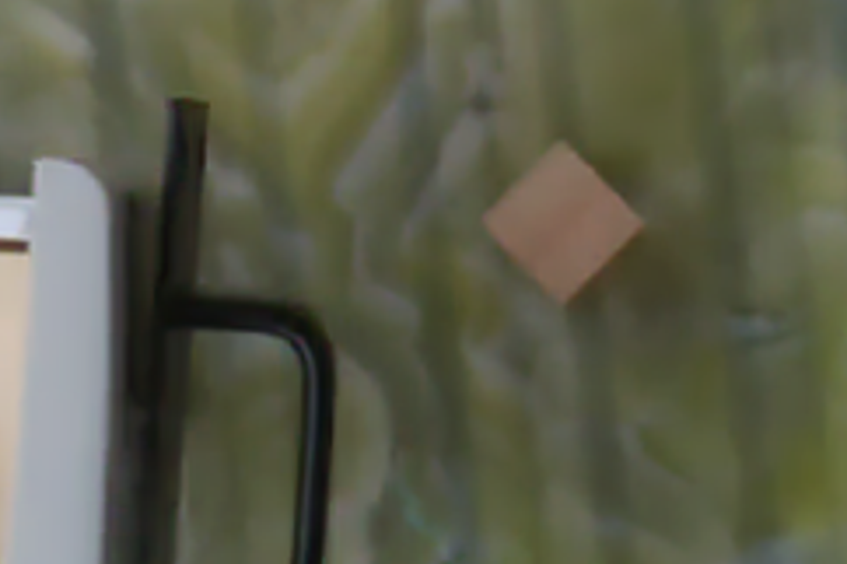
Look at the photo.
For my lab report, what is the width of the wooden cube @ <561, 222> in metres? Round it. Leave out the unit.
0.03
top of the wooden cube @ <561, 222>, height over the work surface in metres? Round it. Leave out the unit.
0.03
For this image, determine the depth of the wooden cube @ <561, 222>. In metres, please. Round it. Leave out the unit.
0.40
